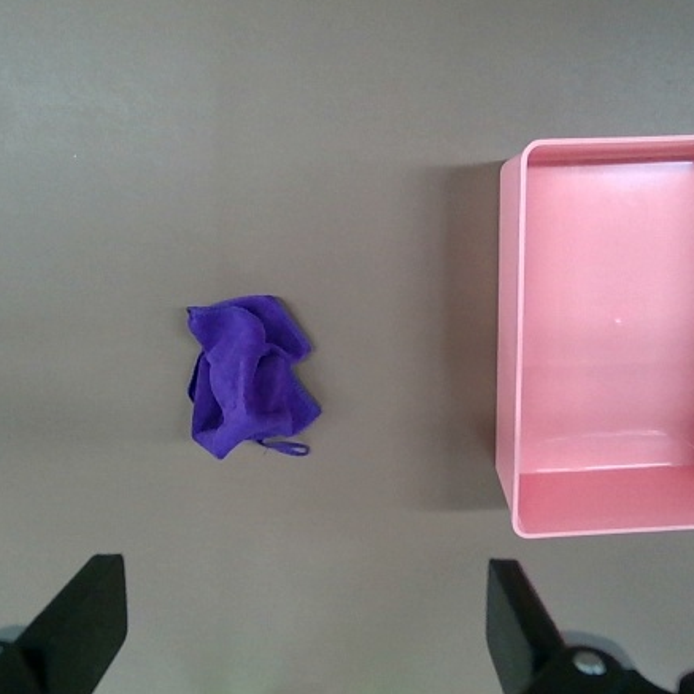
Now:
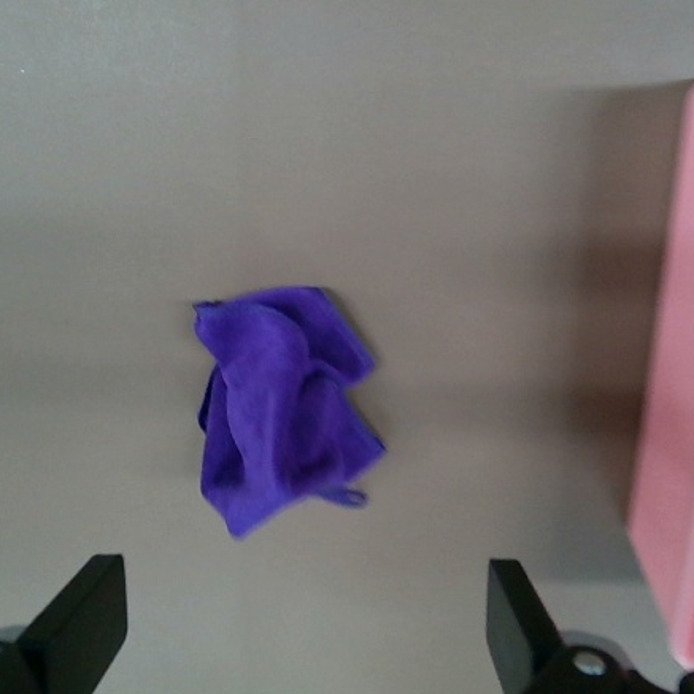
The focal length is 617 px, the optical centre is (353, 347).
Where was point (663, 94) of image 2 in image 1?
[485, 171]
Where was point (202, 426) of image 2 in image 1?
[191, 396]
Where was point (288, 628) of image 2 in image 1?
[252, 558]
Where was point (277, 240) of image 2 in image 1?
[243, 265]
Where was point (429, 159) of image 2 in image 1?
[342, 211]
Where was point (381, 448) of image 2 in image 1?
[317, 408]
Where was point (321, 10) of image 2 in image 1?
[271, 121]
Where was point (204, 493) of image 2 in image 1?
[194, 437]
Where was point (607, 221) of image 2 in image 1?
[457, 250]
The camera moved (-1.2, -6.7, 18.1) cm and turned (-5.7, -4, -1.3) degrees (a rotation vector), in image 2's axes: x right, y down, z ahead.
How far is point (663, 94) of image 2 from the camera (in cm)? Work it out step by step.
Same point in image 1: (485, 171)
Lens distortion: small
Corrected for the turn = (485, 171) rotated by (5.7, 4, 1.3) degrees = (541, 102)
Disparity in x = 541 − 663 = -122 px
Pixels from centre = 541 − 353 = 188 px
Depth = (focal length × move right − pixels from centre × move ahead) / disparity = (617 × (-1.2) − 188 × 18.1) / (-122) = (-740.4 − 3402.8) / (-122) = -4143.2 / (-122) = 34.0 cm
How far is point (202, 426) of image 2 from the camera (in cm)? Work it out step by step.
Same point in image 1: (191, 396)
Lens distortion: small
Corrected for the turn = (191, 396) rotated by (5.7, 4, 1.3) degrees = (236, 331)
Disparity in y = 331 − 426 = -95 px
Pixels from centre = 331 − 347 = -16 px
Depth = (focal length × move down − pixels from centre × move ahead) / disparity = (617 × (-6.7) − (-16) × 18.1) / (-95) = (-4133.9 − (-289.6)) / (-95) = -3844.3 / (-95) = 40.5 cm
